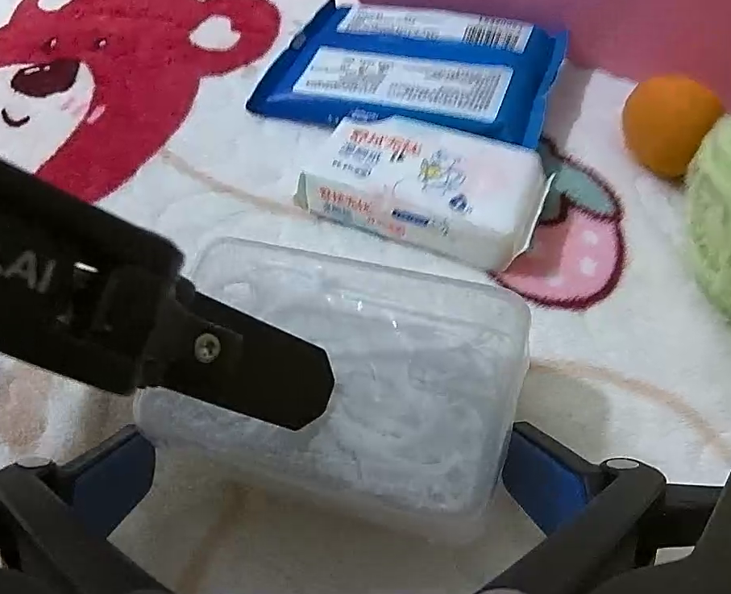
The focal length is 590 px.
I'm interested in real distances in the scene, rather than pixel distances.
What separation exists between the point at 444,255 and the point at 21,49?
28.1 centimetres

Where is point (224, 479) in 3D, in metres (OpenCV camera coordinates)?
(-0.036, 0.047, 0.146)

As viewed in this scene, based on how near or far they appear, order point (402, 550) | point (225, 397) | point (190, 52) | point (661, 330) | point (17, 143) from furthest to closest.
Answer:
point (190, 52), point (17, 143), point (661, 330), point (402, 550), point (225, 397)

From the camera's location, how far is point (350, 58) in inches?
9.37

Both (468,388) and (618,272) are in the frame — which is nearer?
(468,388)

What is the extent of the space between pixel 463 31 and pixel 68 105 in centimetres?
18.7

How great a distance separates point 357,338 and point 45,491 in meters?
0.06

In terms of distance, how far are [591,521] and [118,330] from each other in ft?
0.23

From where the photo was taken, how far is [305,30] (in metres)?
0.26

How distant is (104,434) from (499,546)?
0.362 ft

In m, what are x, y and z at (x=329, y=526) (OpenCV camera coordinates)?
(-0.008, 0.056, 0.139)

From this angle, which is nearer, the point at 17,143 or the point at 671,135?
the point at 671,135

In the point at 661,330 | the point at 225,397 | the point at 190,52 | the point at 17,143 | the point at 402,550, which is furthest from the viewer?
the point at 190,52

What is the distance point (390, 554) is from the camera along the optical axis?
0.13 meters

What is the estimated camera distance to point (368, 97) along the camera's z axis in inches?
8.74

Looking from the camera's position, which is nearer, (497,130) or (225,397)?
(225,397)

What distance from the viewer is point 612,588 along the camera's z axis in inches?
2.19

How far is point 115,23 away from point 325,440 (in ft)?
0.97

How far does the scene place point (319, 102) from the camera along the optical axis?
0.23 m

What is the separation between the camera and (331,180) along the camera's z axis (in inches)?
7.56

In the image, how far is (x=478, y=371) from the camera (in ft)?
0.34

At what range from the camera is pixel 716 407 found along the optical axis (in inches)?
6.11

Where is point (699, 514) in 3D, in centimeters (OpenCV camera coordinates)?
(5.1, 3.3, 7.6)
